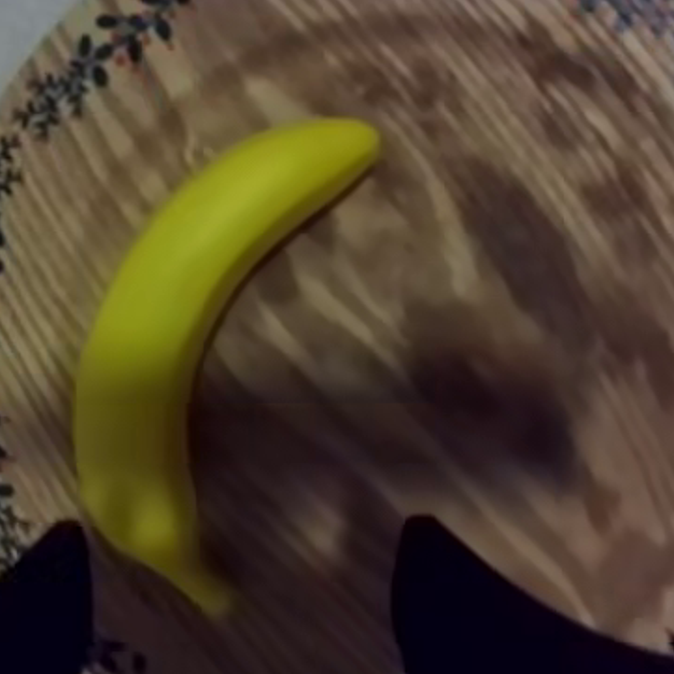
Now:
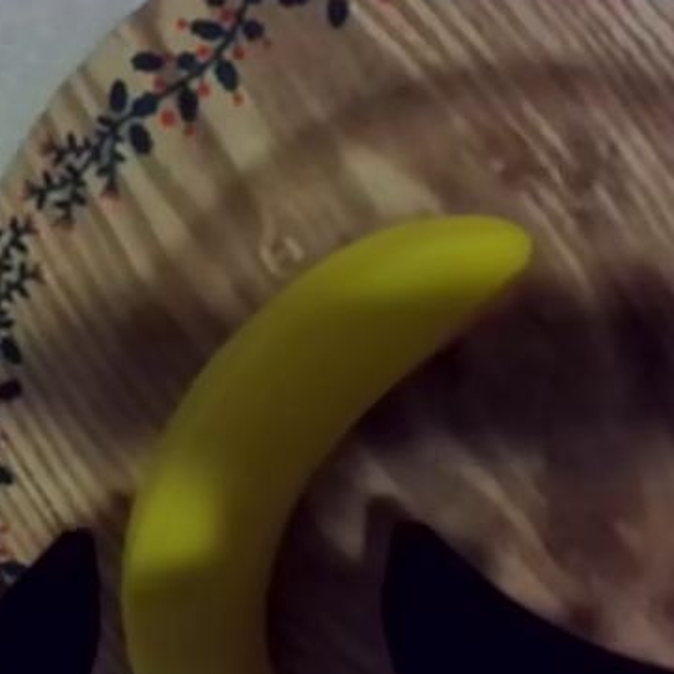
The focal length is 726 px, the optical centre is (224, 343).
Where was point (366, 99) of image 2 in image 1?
[265, 45]
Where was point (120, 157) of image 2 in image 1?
[85, 89]
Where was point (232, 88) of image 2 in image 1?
[167, 39]
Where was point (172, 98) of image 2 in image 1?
[124, 46]
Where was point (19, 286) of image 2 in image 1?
[5, 187]
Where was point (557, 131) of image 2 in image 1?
[406, 64]
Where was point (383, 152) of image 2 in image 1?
[276, 82]
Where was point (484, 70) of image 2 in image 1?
[349, 21]
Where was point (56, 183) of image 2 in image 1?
[37, 109]
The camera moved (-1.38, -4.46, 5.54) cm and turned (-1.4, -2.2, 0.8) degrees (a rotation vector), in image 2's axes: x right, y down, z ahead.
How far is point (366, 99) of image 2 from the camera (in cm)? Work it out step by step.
Match in image 1: (265, 45)
Lens distortion: too large to triangulate
Depth ≈ 16.4 cm
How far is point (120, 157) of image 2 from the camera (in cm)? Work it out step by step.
Match in image 1: (85, 89)
Lens distortion: too large to triangulate
Depth ≈ 18.1 cm
